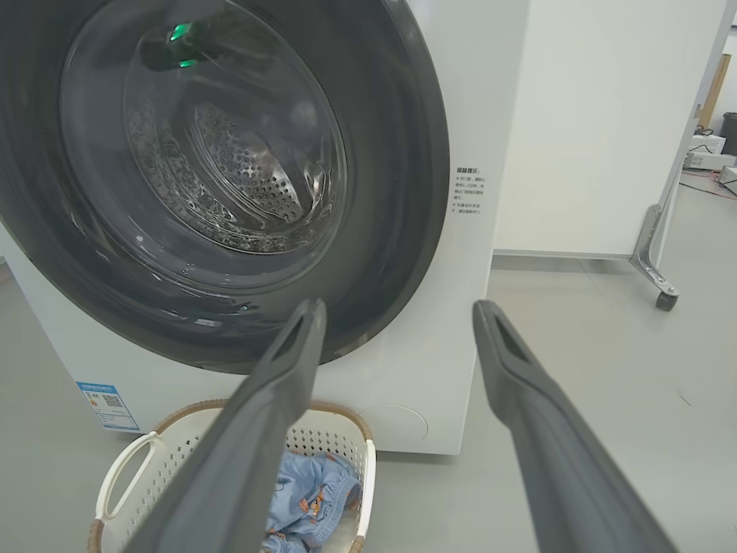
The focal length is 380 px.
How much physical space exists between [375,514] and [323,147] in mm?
484

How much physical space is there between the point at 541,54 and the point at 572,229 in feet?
1.458

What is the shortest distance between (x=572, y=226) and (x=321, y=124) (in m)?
0.894

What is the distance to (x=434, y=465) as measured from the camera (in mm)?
582

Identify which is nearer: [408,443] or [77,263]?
[77,263]

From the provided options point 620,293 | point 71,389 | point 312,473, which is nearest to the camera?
point 312,473

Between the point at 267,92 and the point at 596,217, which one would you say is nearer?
the point at 267,92

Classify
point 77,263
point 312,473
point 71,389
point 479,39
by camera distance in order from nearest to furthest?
point 479,39 → point 77,263 → point 312,473 → point 71,389

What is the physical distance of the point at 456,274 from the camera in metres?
0.402

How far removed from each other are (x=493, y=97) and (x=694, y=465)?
0.661m

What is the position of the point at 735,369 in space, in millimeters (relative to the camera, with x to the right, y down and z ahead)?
(770, 195, 745)

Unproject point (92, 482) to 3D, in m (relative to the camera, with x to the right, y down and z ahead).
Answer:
(-0.440, 0.329, 0.605)

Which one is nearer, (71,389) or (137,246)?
(137,246)

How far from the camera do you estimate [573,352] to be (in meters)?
0.801

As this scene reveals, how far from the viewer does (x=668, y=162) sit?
0.903 metres

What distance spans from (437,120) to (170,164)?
0.258m

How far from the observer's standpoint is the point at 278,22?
0.922 ft

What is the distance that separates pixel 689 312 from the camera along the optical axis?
3.007 ft

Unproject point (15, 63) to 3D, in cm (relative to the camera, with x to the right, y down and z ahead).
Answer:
(-27.8, -16.8, 29.2)

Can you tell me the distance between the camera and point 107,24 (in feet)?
0.971

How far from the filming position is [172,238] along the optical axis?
1.314 feet

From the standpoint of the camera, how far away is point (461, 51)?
0.297m

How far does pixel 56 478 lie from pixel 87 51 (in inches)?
26.39
